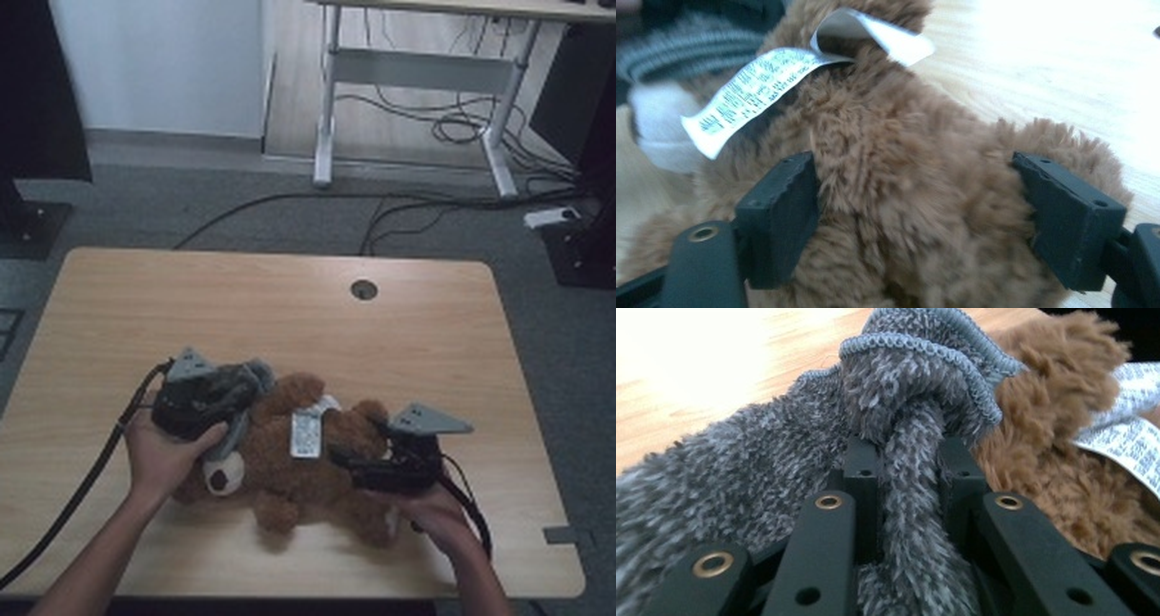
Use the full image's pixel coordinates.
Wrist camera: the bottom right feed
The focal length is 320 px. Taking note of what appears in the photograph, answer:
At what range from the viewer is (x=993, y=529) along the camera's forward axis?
0.069 metres

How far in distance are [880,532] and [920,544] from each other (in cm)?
1.2

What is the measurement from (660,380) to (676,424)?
0.050m

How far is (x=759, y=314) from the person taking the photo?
0.320 metres

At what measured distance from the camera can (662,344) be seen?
0.266 metres

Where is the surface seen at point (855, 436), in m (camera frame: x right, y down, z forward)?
(-0.010, -0.008, 0.103)

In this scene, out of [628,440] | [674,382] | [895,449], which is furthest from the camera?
[674,382]

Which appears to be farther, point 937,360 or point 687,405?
point 687,405

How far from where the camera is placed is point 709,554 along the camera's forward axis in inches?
2.38

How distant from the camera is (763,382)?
0.866 ft

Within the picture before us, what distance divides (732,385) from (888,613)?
0.240 metres

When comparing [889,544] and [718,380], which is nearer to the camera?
[889,544]

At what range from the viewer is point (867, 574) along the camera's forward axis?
84 millimetres

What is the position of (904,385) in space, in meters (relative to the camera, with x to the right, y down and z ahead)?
(0.005, -0.023, 0.095)

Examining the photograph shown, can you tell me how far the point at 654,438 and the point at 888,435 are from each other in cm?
19.3

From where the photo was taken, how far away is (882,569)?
3.26 inches

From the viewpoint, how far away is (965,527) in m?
0.085

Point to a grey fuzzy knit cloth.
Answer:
(915, 394)
